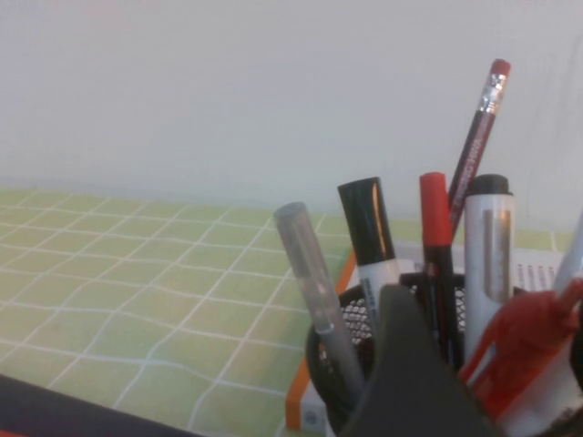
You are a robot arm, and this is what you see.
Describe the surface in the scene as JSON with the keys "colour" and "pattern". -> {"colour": "green", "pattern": "grid of pale lines"}
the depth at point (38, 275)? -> Around 463 mm
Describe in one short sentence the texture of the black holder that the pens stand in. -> The black holder has a mesh texture full of small holes.
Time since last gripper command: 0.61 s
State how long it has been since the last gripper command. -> 0.61 s
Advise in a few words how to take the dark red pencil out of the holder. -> Grip its upper end and lift it out.
